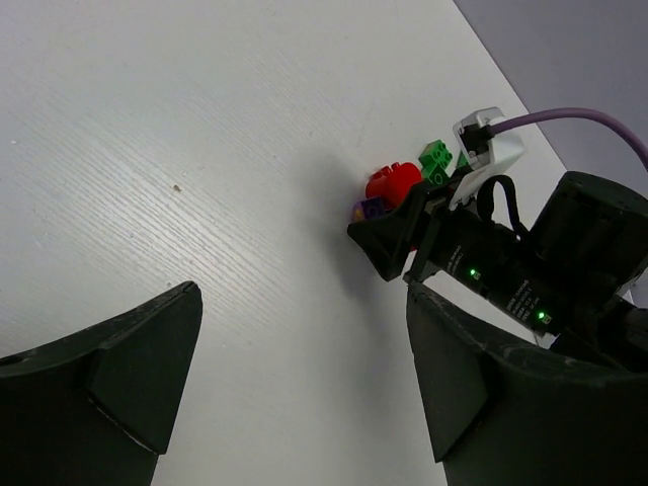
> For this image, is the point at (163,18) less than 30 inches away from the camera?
yes
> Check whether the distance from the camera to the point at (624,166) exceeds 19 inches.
yes
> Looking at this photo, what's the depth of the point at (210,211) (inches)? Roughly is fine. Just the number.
14
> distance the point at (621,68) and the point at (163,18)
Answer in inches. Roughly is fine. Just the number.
24
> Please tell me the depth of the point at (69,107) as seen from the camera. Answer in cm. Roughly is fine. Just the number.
29
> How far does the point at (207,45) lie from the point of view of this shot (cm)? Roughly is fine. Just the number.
36
